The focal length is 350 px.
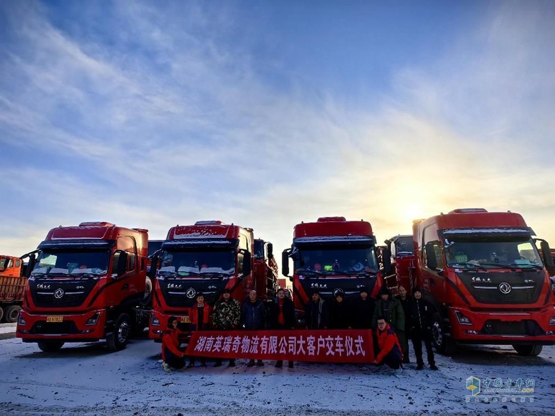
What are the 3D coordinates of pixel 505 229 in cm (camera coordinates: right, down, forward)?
(596, 56, 907)

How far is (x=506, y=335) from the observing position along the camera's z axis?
26.5 feet

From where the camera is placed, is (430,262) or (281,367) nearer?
(281,367)

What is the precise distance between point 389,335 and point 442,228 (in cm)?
389

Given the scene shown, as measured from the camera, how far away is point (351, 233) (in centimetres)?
1043

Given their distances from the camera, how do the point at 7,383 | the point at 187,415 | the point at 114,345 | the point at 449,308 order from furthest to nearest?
the point at 114,345 > the point at 449,308 > the point at 7,383 > the point at 187,415

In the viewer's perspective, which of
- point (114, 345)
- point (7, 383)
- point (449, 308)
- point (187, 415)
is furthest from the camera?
point (114, 345)

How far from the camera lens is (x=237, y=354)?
26.2 feet

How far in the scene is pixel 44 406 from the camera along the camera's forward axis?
5590 mm

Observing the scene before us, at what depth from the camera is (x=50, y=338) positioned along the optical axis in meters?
9.47

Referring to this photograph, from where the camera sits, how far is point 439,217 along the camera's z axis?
9.88 meters

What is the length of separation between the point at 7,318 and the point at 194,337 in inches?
650

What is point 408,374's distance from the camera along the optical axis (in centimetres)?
714

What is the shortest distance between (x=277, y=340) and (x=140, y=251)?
22.2 ft

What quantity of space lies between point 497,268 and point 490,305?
0.94 meters

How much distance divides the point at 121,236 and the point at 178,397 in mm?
6630

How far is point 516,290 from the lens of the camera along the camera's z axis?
832 cm

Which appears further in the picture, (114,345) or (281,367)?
(114,345)

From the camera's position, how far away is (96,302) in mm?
9742

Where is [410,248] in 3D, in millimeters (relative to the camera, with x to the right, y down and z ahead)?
(5115, 1570, 13320)

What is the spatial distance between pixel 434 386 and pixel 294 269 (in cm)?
471

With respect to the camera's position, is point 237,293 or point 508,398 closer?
point 508,398

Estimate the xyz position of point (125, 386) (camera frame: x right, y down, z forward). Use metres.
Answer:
(-2.92, 3.43, 6.63)
